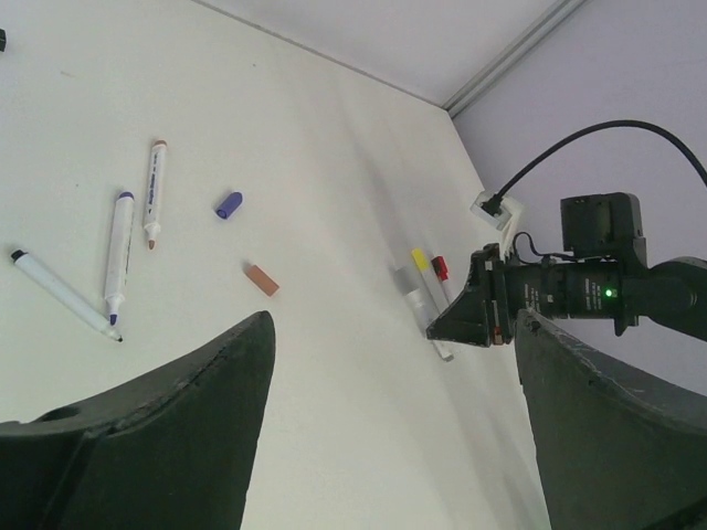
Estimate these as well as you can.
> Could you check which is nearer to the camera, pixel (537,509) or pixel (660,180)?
pixel (537,509)
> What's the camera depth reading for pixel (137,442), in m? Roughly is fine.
0.07
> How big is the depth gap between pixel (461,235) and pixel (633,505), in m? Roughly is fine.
0.65
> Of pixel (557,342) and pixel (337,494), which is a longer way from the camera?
pixel (337,494)
